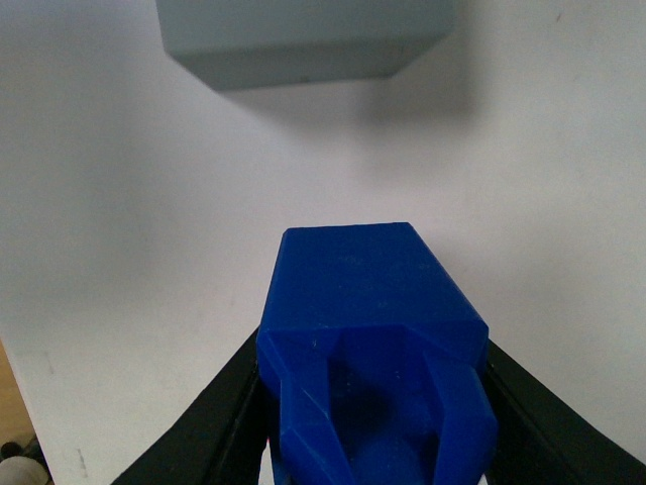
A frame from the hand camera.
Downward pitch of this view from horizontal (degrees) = 78 deg
